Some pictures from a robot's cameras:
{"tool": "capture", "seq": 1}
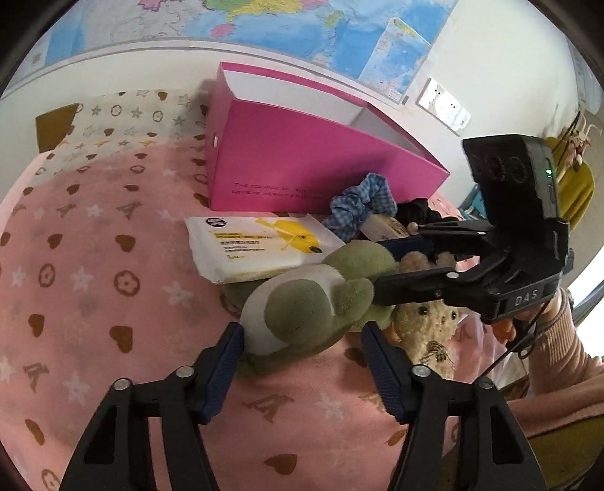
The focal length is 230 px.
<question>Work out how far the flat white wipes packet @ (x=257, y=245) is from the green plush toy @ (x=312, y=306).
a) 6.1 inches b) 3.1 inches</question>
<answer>b) 3.1 inches</answer>
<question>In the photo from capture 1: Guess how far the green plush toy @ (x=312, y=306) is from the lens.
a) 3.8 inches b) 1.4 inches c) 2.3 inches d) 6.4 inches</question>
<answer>a) 3.8 inches</answer>
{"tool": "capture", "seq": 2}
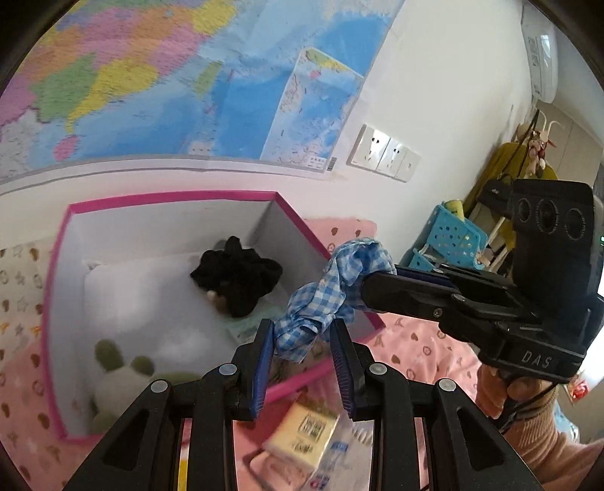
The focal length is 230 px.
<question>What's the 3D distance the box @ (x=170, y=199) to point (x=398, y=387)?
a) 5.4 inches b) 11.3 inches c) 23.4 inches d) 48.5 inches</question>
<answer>b) 11.3 inches</answer>
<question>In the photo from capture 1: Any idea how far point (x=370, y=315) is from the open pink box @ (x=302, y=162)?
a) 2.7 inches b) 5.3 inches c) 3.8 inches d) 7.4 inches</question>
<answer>b) 5.3 inches</answer>
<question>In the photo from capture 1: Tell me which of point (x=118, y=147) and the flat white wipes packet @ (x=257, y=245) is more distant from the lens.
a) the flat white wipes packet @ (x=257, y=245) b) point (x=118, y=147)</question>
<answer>b) point (x=118, y=147)</answer>
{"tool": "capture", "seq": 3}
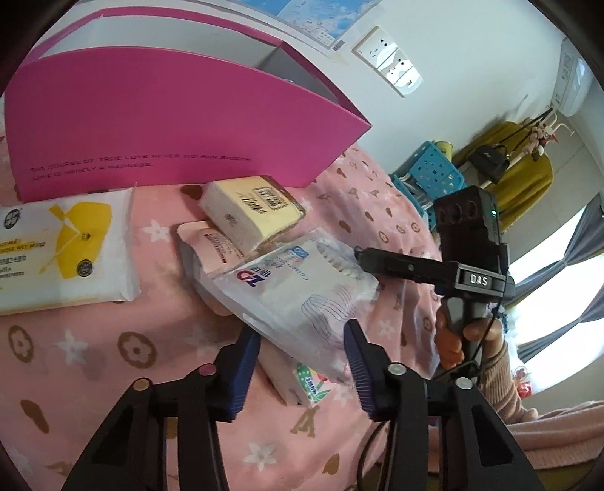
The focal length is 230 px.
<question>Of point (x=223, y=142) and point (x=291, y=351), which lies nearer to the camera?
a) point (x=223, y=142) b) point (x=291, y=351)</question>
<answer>b) point (x=291, y=351)</answer>
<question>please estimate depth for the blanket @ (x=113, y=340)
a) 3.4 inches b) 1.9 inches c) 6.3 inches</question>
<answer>a) 3.4 inches</answer>
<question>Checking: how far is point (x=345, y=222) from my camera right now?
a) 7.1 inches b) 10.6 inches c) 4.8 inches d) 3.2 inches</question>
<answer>b) 10.6 inches</answer>
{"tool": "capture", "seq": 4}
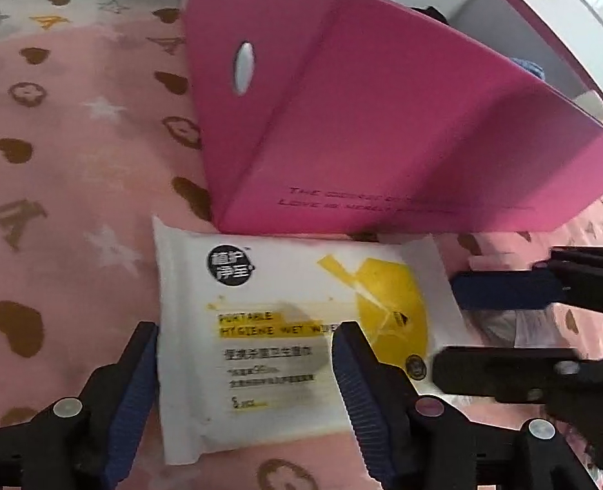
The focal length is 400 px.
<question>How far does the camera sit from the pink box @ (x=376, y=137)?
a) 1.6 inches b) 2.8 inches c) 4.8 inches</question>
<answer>c) 4.8 inches</answer>
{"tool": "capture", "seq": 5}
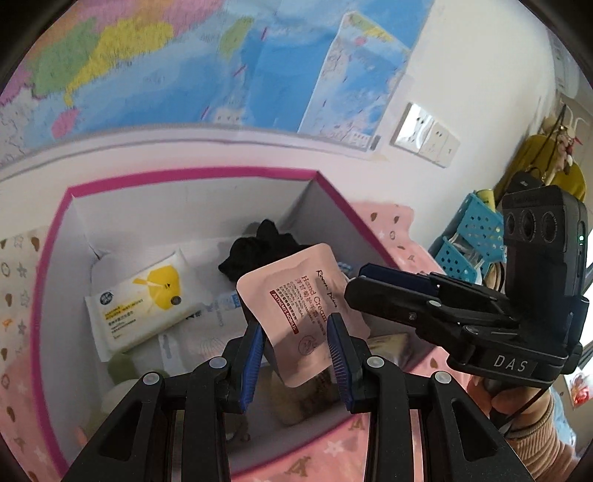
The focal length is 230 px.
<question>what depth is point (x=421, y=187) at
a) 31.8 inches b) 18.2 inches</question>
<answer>b) 18.2 inches</answer>
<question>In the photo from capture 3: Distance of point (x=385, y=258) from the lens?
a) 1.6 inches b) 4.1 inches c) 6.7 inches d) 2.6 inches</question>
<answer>c) 6.7 inches</answer>
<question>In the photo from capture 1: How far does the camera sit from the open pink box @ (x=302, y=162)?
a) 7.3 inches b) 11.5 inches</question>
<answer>a) 7.3 inches</answer>
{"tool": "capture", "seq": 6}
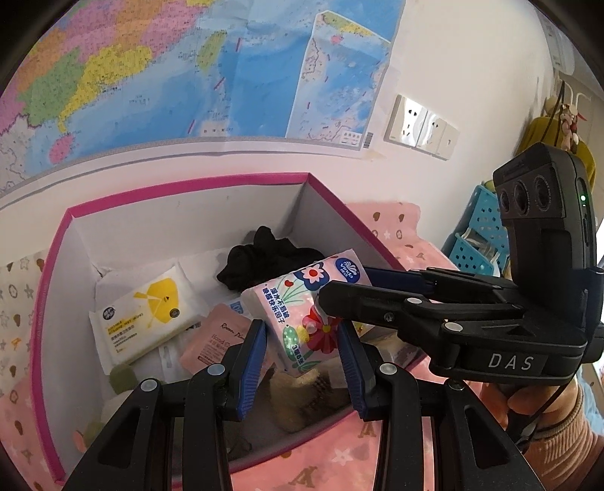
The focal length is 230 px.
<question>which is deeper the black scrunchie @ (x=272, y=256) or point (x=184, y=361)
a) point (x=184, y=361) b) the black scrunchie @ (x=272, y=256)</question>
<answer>b) the black scrunchie @ (x=272, y=256)</answer>
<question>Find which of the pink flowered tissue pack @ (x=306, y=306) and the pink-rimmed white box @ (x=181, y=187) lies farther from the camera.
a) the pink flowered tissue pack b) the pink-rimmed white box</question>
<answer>b) the pink-rimmed white box</answer>
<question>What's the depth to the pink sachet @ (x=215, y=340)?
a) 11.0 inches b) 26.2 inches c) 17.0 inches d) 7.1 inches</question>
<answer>d) 7.1 inches</answer>
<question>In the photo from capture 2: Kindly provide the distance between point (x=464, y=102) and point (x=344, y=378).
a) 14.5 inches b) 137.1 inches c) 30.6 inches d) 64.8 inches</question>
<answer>c) 30.6 inches</answer>
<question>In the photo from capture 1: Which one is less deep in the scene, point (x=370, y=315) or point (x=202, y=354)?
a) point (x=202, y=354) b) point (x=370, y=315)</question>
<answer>a) point (x=202, y=354)</answer>
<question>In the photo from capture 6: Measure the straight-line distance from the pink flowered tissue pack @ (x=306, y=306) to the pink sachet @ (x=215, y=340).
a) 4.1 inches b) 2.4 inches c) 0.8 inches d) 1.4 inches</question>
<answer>a) 4.1 inches</answer>
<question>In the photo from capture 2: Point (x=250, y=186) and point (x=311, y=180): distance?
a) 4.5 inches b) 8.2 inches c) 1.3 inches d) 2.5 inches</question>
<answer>a) 4.5 inches</answer>
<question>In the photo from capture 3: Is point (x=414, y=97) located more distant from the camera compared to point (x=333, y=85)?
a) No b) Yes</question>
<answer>b) Yes</answer>
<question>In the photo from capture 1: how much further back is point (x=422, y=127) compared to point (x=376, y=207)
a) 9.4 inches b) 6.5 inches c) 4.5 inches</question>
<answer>a) 9.4 inches</answer>
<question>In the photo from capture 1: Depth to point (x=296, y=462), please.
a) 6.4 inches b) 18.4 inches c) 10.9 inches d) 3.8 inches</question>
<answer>d) 3.8 inches</answer>
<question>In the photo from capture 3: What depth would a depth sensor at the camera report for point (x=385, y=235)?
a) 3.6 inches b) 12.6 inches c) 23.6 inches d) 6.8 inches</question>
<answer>b) 12.6 inches</answer>
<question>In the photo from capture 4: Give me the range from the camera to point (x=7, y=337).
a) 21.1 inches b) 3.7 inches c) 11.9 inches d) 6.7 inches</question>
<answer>b) 3.7 inches</answer>
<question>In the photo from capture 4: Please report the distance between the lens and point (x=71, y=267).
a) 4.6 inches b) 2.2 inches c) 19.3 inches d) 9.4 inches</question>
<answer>a) 4.6 inches</answer>
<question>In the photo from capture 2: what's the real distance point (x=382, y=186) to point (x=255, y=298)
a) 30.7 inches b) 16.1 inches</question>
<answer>b) 16.1 inches</answer>
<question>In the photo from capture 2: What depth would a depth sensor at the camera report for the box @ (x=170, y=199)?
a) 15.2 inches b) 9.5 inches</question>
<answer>b) 9.5 inches</answer>
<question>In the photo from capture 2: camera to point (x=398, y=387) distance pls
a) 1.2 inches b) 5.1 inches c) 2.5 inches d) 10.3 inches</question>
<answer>c) 2.5 inches</answer>
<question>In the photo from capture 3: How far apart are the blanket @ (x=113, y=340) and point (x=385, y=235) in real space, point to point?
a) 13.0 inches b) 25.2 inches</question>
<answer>a) 13.0 inches</answer>
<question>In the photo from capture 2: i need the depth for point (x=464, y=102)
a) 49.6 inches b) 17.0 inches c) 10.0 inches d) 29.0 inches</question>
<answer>b) 17.0 inches</answer>
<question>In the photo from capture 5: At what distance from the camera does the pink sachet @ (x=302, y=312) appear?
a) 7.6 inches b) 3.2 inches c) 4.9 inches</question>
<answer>c) 4.9 inches</answer>
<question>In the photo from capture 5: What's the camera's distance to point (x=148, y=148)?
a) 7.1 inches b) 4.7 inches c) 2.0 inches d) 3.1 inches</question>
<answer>a) 7.1 inches</answer>
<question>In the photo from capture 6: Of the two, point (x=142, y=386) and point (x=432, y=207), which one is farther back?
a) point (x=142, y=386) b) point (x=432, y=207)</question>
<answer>b) point (x=432, y=207)</answer>
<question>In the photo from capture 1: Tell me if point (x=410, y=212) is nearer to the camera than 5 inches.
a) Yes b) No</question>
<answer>b) No</answer>
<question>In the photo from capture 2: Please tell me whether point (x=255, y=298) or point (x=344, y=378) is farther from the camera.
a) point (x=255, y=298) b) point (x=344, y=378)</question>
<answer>a) point (x=255, y=298)</answer>
